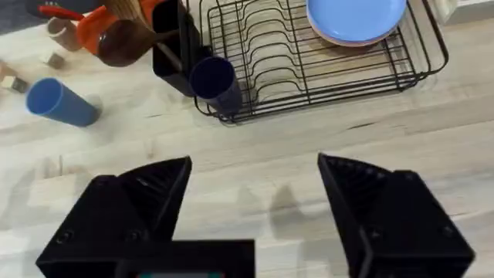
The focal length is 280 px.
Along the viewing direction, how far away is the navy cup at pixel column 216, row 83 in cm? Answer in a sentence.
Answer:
The navy cup at pixel column 216, row 83 sits 50.8 cm from the camera.
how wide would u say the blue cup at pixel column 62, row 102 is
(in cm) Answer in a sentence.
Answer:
Side to side, the width of the blue cup at pixel column 62, row 102 is about 6.3 cm.
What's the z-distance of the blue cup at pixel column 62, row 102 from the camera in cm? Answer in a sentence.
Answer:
The blue cup at pixel column 62, row 102 appears at a camera distance of 52.3 cm.
